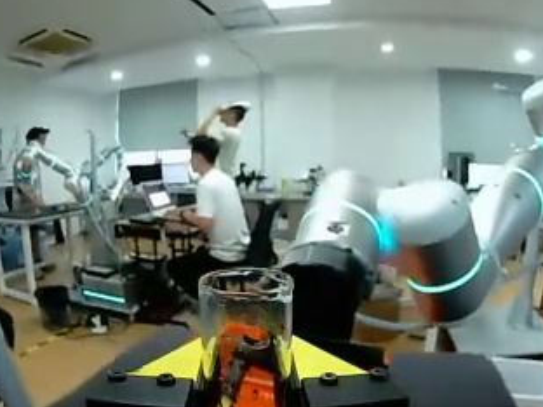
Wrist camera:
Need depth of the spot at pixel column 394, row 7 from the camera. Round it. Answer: 3.1 meters
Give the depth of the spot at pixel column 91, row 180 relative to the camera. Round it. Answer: 2.8 meters
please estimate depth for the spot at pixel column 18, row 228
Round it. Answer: 3.3 meters
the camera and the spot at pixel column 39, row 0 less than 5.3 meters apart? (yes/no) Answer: yes
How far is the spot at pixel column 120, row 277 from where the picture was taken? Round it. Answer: 2.4 meters
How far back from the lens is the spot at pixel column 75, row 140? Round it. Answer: 5.1 meters
